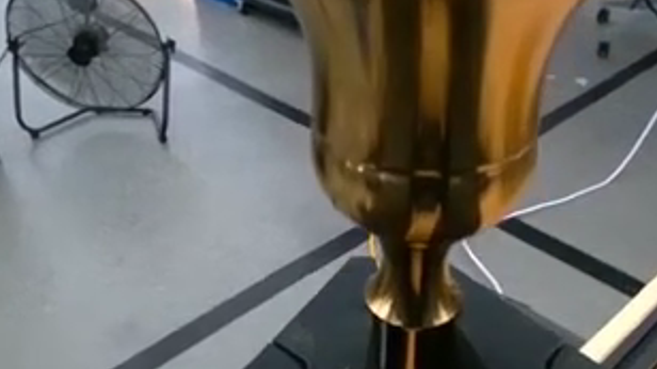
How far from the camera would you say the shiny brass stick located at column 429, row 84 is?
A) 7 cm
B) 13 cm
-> A
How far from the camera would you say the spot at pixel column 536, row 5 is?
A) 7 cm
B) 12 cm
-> A
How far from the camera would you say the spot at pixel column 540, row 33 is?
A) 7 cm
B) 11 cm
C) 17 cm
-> A
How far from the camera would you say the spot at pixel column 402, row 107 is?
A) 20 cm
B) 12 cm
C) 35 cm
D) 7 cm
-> D
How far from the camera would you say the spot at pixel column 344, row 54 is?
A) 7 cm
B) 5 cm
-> A
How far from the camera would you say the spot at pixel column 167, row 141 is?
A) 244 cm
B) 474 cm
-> A
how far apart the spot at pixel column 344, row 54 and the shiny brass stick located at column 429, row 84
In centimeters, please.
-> 1 cm
